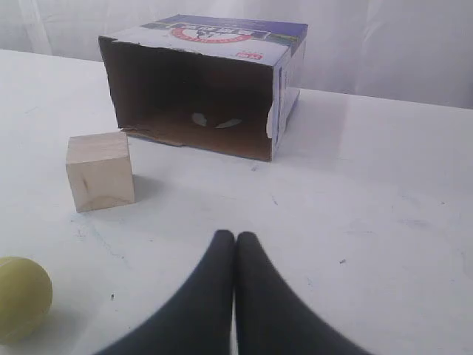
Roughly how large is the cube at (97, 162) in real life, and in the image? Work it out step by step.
True span ~ 8.3 cm
Opposite edges: (94, 134), (104, 207)
Span in the image = sqrt((104 - 94)**2 + (207 - 134)**2) = 74 px
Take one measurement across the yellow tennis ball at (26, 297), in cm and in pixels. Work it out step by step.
True span ~ 5.4 cm
Opposite edges: (26, 259), (26, 336)
Span in the image = 336 - 259 = 77 px
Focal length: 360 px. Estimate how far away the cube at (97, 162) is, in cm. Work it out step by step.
Depth = focal length * true span / span in the image = 360 * 8.3 / 74 = 40.4 cm
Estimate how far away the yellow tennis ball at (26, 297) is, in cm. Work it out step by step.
Depth = focal length * true span / span in the image = 360 * 5.4 / 77 = 25.2 cm
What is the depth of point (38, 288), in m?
0.267
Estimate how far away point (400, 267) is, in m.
0.337
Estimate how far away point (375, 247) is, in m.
0.357
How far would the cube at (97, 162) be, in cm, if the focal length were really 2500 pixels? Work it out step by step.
Depth = focal length * true span / span in the image = 2500 * 8.3 / 74 = 280.4 cm
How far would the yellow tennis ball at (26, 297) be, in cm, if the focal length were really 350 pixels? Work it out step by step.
Depth = focal length * true span / span in the image = 350 * 5.4 / 77 = 24.5 cm
